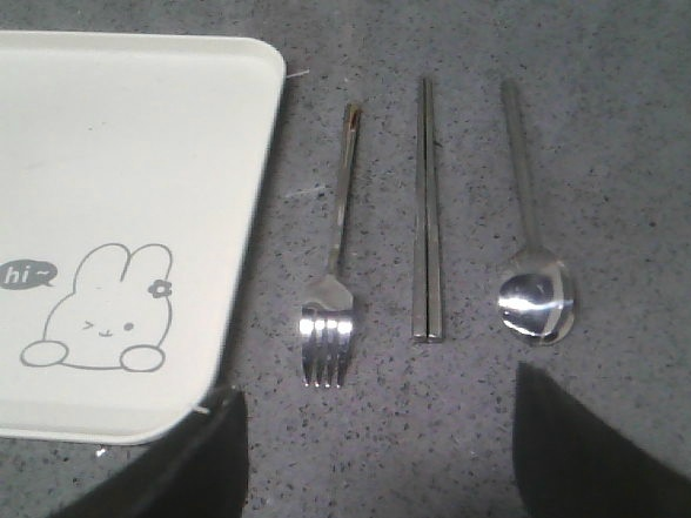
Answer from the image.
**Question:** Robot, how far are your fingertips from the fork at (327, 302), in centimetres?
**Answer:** 16.9 cm

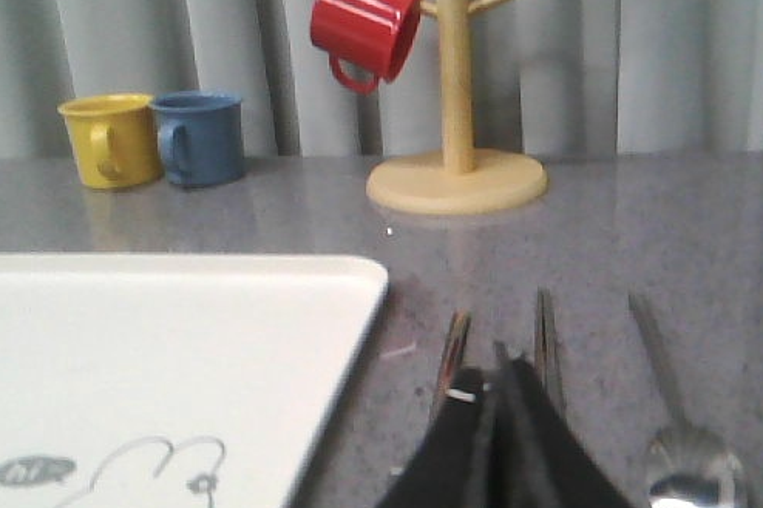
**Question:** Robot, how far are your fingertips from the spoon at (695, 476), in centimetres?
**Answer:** 19.8 cm

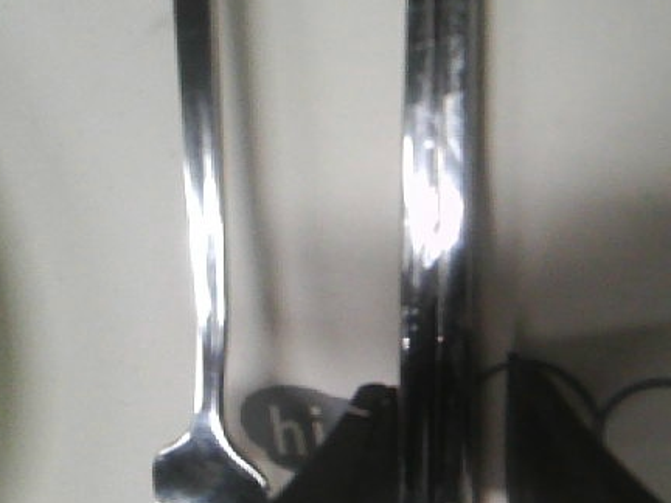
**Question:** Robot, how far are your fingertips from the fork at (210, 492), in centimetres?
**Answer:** 4.8 cm

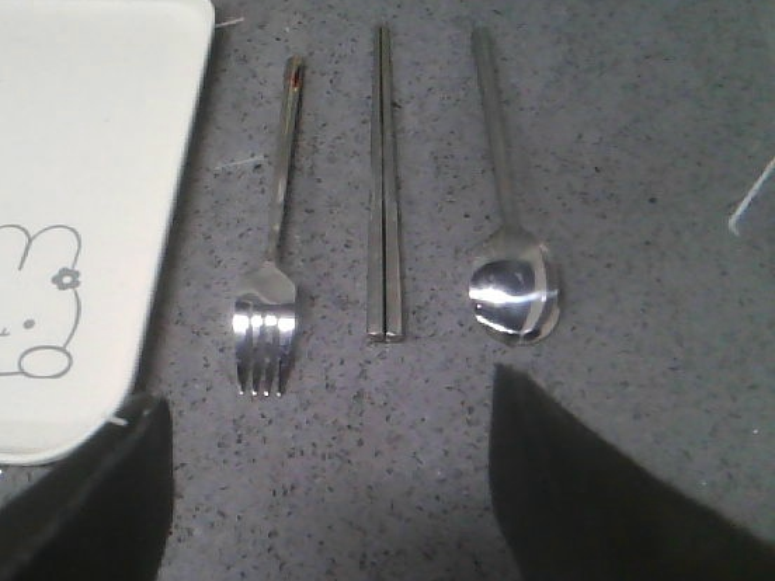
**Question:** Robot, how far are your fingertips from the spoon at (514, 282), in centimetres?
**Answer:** 18.6 cm

